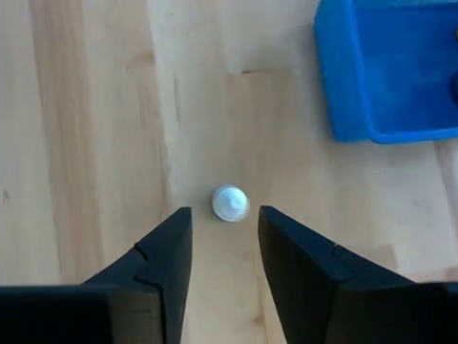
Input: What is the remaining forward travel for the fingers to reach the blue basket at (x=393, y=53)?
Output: 130mm
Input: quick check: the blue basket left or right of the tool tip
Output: Right
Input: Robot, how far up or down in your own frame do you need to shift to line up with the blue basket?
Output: 57mm up
